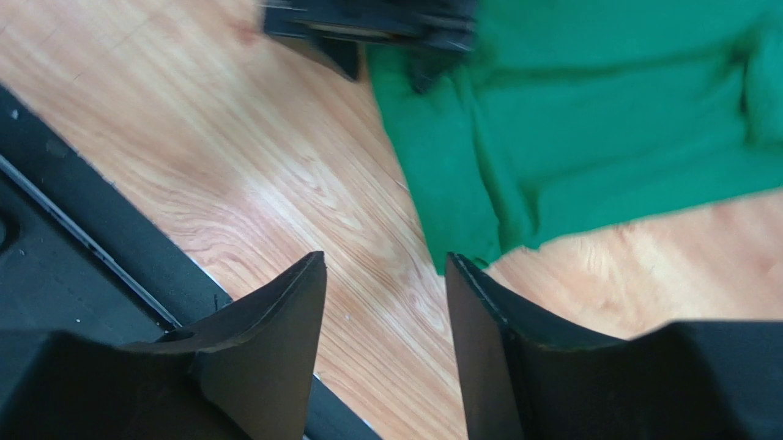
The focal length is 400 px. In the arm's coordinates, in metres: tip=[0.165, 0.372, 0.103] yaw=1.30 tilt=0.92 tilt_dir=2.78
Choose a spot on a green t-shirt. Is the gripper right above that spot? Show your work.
Green t-shirt: pixel (588, 137)
Where the gripper would land: (368, 251)
Offset right in the image ≈ 0.141 m
Offset up in the image ≈ 0.072 m
Image right, in the arm's axes = (cos(yaw), sin(yaw)) = (cos(1.30), sin(1.30)) = (0.267, 0.964)
Image up, in the arm's axes = (-sin(yaw), cos(yaw)) = (-0.964, 0.267)
Move = offset right · image right + offset up · image up = 0.141 · (0.267, 0.964) + 0.072 · (-0.964, 0.267) = (-0.032, 0.155) m
New position = tip + move = (0.165, 0.372) + (-0.032, 0.155) = (0.133, 0.527) m
Distance to move = √((-0.032)² + 0.155²) = 0.158 m
Lined up (within 0.02 m)? 0.158 ≥ 0.02, so no
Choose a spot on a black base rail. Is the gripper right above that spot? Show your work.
Black base rail: pixel (83, 248)
Where the gripper would land: (368, 251)
Offset right in the image ≈ -0.163 m
Offset up in the image ≈ 0.004 m
Image right, in the arm's axes = (cos(yaw), sin(yaw)) = (cos(1.30), sin(1.30)) = (0.267, 0.964)
Image up, in the arm's axes = (-sin(yaw), cos(yaw)) = (-0.964, 0.267)
Move = offset right · image right + offset up · image up = -0.163 · (0.267, 0.964) + 0.004 · (-0.964, 0.267) = (-0.047, -0.156) m
New position = tip + move = (0.165, 0.372) + (-0.047, -0.156) = (0.118, 0.216) m
Distance to move = √((-0.047)² + (-0.156)²) = 0.163 m
Lined up (within 0.02 m)? 0.163 ≥ 0.02, so no
